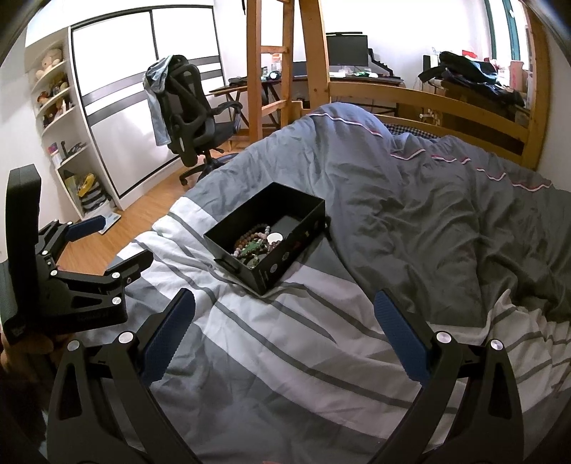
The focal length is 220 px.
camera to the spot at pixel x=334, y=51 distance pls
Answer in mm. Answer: About 1443 mm
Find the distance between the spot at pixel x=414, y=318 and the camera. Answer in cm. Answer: About 8.0 cm
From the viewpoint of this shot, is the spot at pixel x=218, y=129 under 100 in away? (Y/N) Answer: Y
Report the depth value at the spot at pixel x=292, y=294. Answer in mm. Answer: About 298 mm
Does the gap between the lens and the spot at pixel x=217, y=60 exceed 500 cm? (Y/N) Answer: N
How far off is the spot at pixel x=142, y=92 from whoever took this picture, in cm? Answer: About 146.4 cm
